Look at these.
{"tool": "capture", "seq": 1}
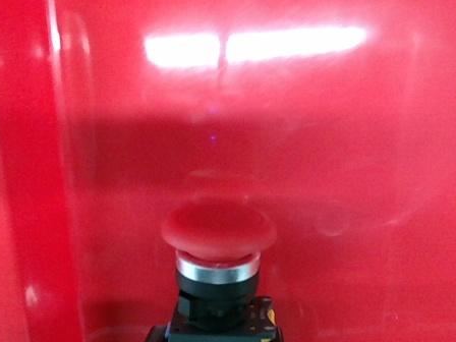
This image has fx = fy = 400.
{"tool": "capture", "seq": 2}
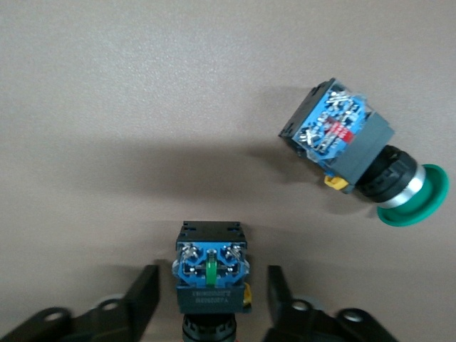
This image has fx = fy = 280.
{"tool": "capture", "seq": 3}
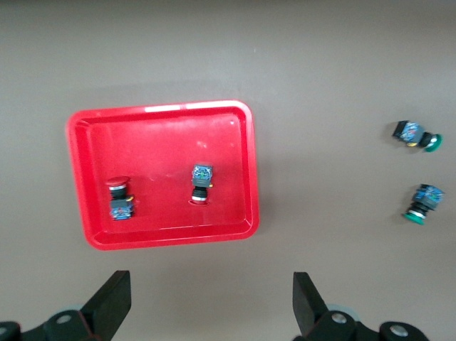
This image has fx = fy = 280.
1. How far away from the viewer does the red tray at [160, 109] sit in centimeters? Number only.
48.7
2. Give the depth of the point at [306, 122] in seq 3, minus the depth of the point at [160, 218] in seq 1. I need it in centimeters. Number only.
36.6
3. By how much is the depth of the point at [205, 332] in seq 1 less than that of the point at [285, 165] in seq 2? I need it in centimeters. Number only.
2.7
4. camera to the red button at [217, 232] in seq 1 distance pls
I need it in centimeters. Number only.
13.6
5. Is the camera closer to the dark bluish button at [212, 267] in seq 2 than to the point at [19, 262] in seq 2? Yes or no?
yes
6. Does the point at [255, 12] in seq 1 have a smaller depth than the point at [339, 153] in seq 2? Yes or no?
no
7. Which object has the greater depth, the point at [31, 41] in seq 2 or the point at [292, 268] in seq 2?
point at [292, 268] in seq 2
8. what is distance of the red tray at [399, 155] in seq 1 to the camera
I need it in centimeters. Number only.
16.2
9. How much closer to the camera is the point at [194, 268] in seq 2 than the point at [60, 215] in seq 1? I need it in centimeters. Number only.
2.7
